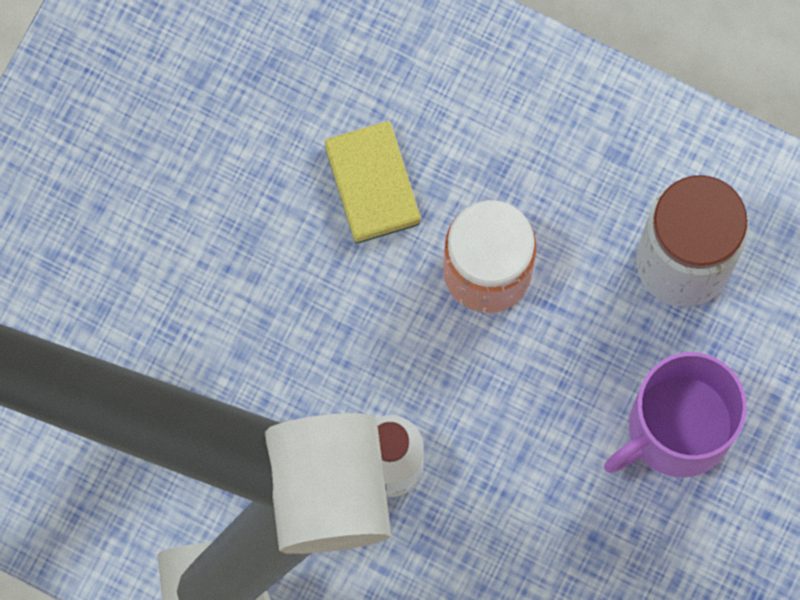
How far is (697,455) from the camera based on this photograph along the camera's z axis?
2.280m

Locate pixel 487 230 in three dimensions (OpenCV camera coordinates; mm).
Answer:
(69, -55, 2306)

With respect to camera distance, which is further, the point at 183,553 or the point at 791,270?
the point at 791,270

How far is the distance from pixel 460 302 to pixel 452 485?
0.492 ft

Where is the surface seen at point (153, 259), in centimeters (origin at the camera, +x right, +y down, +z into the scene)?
(-20.3, -3.3, 241.2)

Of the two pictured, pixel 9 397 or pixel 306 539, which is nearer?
pixel 306 539

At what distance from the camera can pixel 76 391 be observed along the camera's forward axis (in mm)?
1815

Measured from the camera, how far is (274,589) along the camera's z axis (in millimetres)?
2355

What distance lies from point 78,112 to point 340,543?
0.823m

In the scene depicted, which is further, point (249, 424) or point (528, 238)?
point (528, 238)

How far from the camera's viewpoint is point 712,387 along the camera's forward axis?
238.0 centimetres

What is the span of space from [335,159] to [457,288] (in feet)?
0.506

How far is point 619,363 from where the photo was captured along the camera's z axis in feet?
7.850

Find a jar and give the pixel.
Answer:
(489, 256)

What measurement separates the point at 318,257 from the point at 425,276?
0.294 feet

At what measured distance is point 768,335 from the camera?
2397 mm

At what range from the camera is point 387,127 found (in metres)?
2.410

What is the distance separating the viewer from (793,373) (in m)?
2.390

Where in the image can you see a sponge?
(372, 182)
